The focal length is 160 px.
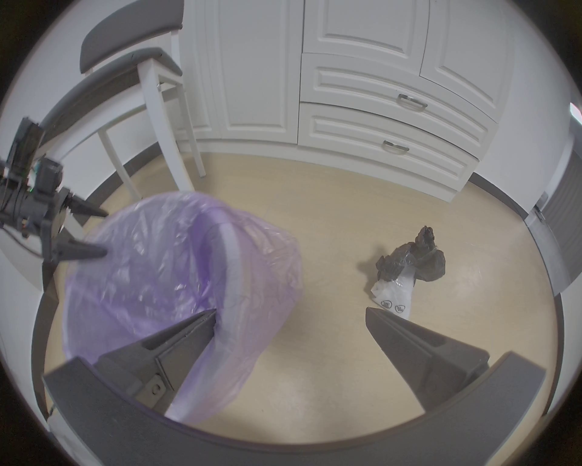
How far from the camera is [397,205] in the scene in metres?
0.527

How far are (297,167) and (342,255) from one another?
46.0 centimetres

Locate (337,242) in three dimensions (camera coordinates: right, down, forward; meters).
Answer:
(0.128, 0.023, 0.416)

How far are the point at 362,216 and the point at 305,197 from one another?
0.199 metres

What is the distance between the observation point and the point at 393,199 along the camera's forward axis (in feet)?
1.794

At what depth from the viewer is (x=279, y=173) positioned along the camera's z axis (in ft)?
2.077

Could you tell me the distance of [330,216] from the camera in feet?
1.570

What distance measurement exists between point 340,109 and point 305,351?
0.723 metres

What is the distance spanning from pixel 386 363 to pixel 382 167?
0.687 meters

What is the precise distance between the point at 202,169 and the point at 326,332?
72.6 cm

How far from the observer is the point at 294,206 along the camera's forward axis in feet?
1.653

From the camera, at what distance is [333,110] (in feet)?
1.562

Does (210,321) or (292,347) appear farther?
(292,347)

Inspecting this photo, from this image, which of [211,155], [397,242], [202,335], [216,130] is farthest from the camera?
[211,155]

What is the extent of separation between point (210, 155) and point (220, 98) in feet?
1.043

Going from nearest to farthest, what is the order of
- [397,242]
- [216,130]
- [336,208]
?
1. [397,242]
2. [336,208]
3. [216,130]

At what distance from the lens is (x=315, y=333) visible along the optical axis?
276mm

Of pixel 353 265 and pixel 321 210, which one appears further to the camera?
pixel 321 210

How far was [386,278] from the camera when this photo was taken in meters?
0.281

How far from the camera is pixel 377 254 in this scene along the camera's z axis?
393 millimetres

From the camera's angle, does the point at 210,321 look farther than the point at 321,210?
No

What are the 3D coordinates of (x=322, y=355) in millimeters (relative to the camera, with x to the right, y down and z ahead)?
(60, 230, 249)

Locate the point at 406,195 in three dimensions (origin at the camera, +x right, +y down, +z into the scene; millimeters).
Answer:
(495, -163, 573)
